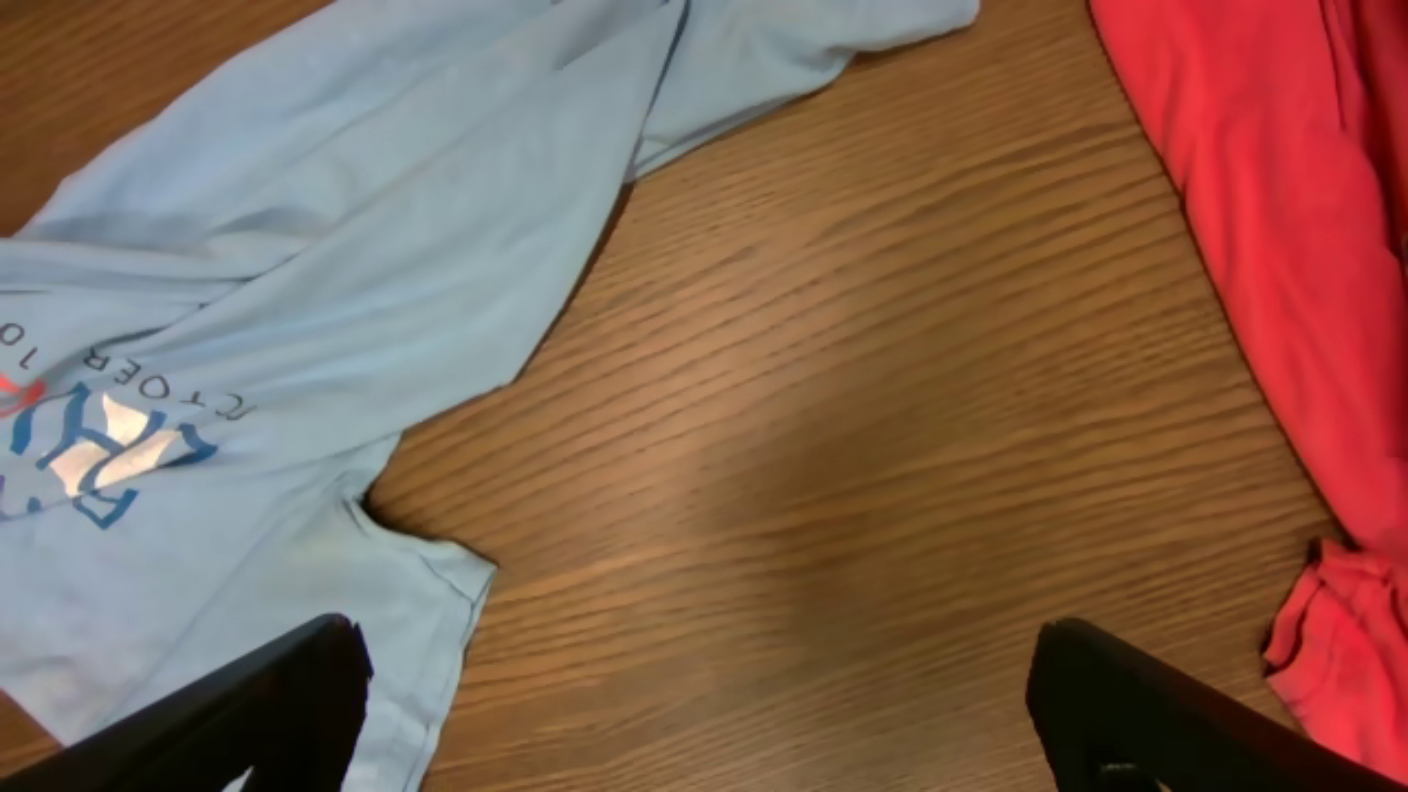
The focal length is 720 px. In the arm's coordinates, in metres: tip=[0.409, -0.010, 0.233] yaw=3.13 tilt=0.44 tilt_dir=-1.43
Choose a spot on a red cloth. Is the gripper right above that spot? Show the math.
Red cloth: pixel (1255, 262)
Going straight down, the gripper lands at: (737, 471)
Error right in the image ≈ 0.225 m
Error up in the image ≈ 0.094 m
Image right, in the arm's axes = (cos(yaw), sin(yaw)) = (cos(3.13), sin(3.13)) = (-1.000, 0.012)
Image up, in the arm's axes = (-sin(yaw), cos(yaw)) = (-0.012, -1.000)
Move = error right * image right + error up * image up = 0.225 * (-1.000, 0.012) + 0.094 * (-0.012, -1.000) = (-0.226, -0.091) m
Goal = tip + move = (0.409, -0.010) + (-0.226, -0.091) = (0.183, -0.101) m
Distance to move = sqrt((-0.226)^2 + (-0.091)^2) = 0.244 m
Lined up (within 0.02 m)? 0.244 >= 0.02, so no
